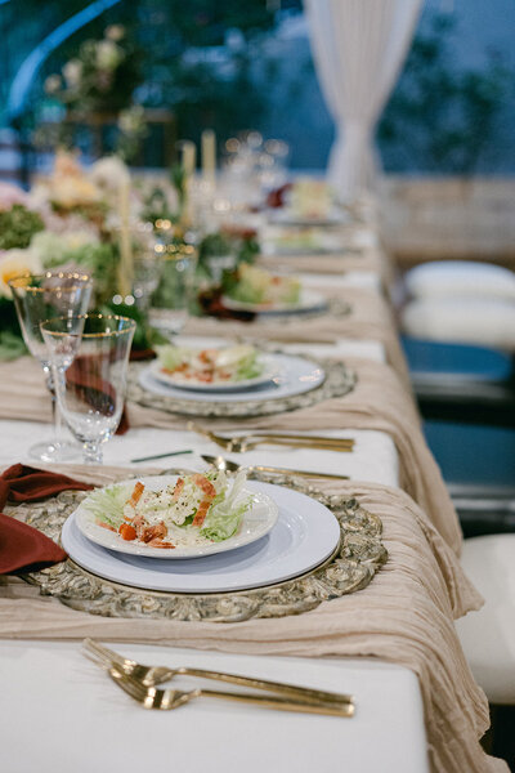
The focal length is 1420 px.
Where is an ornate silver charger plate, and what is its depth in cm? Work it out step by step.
Pixel: (218, 604)
Endpoints: (27, 579), (385, 561)
Size in pixels = √((385 - 27)² + (579 - 561)²) = 358 px
True size ≈ 29.8 cm
Depth = focal length · true size / size in pixels = 1420 · 29.8 / 358 = 118.2 cm
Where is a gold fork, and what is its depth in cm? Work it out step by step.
Pixel: (218, 675)
Endpoints: (89, 652), (352, 701)
Size in pixels = √((352 - 89)² + (701 - 652)²) = 268 px
True size ≈ 20.5 cm
Depth = focal length · true size / size in pixels = 1420 · 20.5 / 268 = 108.6 cm
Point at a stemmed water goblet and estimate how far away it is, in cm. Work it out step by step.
Pixel: (30, 318)
Endpoints: (48, 272), (52, 460)
Size in pixels = √((52 - 48)² + (460 - 272)²) = 188 px
True size ≈ 21.4 cm
Depth = focal length · true size / size in pixels = 1420 · 21.4 / 188 = 161.6 cm
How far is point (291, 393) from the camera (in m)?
1.74
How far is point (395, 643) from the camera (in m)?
1.12
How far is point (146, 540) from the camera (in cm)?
121.0
